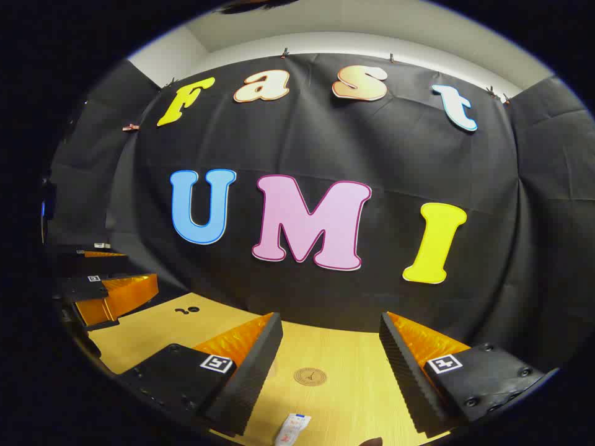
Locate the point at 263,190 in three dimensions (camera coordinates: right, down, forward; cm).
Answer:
(-11.0, -11.5, 60.9)

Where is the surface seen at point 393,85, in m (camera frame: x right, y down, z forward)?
(0.310, -0.571, 0.488)

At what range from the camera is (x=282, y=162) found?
593 millimetres

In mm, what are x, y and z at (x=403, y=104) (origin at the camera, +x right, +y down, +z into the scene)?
(334, -466, 492)

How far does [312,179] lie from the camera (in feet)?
1.90

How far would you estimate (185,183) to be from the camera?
0.64 metres

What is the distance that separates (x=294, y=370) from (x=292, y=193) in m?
0.61

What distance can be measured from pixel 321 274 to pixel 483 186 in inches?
26.57

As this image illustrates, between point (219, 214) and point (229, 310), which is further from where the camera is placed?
point (229, 310)

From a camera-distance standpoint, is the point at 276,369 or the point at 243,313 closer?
the point at 276,369

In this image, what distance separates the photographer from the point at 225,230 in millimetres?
659

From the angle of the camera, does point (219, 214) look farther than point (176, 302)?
No

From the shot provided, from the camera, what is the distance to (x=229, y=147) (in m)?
0.63

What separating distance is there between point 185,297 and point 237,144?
0.85m

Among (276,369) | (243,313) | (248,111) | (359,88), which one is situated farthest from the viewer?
(243,313)

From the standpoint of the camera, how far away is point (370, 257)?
567 millimetres

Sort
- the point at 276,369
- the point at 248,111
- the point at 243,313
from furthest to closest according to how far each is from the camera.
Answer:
1. the point at 243,313
2. the point at 248,111
3. the point at 276,369

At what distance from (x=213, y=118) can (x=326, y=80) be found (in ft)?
1.50

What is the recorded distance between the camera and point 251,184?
0.62 m

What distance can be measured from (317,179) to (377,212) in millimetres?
212

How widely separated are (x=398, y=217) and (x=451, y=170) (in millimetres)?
269

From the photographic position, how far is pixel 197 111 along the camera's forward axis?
0.61 meters

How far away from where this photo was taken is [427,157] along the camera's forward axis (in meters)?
0.49
